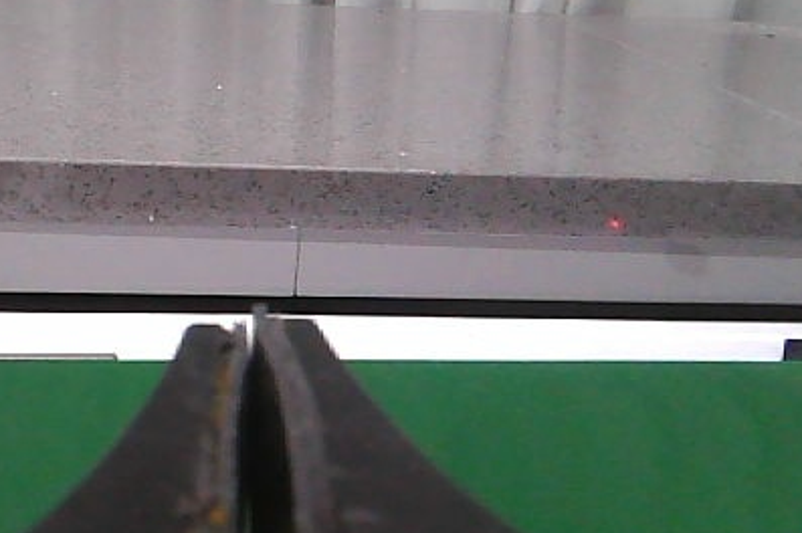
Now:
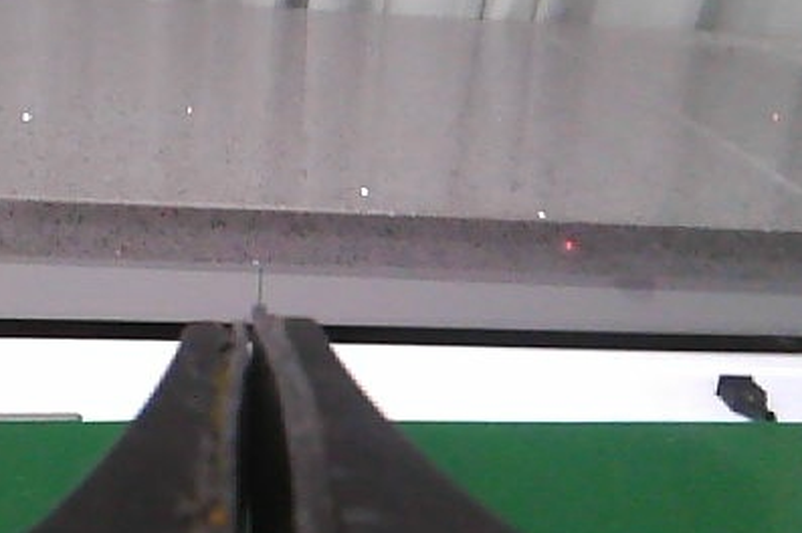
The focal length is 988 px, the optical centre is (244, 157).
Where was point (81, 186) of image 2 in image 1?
[111, 151]
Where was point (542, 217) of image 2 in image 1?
[590, 174]
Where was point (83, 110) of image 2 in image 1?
[112, 88]
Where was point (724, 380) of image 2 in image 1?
[790, 344]
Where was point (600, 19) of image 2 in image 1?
[634, 13]
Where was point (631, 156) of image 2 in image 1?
[677, 124]
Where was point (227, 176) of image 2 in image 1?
[260, 142]
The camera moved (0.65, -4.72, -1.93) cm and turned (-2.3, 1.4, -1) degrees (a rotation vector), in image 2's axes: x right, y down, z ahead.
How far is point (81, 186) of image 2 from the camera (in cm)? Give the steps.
In image 1: (111, 151)
Lens distortion: small
Without the rotation = (111, 151) rotated by (2.3, -1.4, 1) degrees = (87, 109)
Shift in y = 109 - 186 = -77 px
Pixels from centre = 109 - 157 = -48 px
Depth = (focal length * move down - pixels from centre * move ahead) / shift = (988 * (-4.72) - (-48) * (-1.93)) / (-77) = (-4663.36 - 92.64) / (-77) = -4756 / (-77) = 61.8 cm
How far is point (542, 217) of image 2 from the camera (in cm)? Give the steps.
In image 1: (590, 174)
Lens distortion: small
Without the rotation = (590, 174) rotated by (2.3, -1.4, 1) degrees = (563, 140)
Shift in y = 140 - 217 = -77 px
Pixels from centre = 140 - 157 = -17 px
Depth = (focal length * move down - pixels from centre * move ahead) / shift = (988 * (-4.72) - (-17) * (-1.93)) / (-77) = (-4663.36 - 32.81) / (-77) = -4696.17 / (-77) = 61.0 cm
